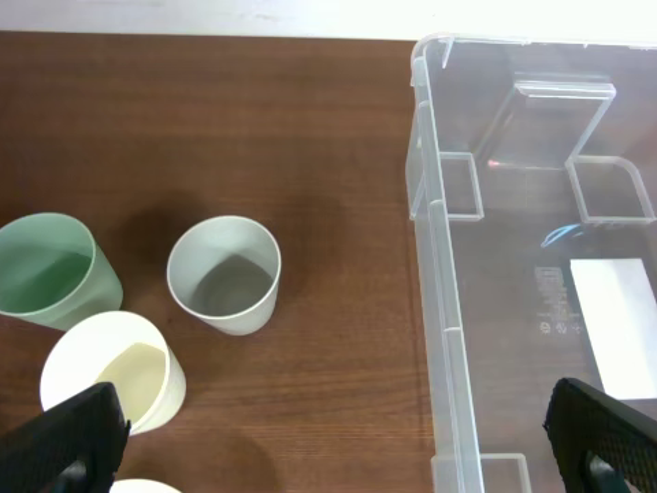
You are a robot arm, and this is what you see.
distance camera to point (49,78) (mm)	491
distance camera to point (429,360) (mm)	350
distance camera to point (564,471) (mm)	89
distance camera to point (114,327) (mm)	301
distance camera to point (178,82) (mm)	494
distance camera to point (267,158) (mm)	452
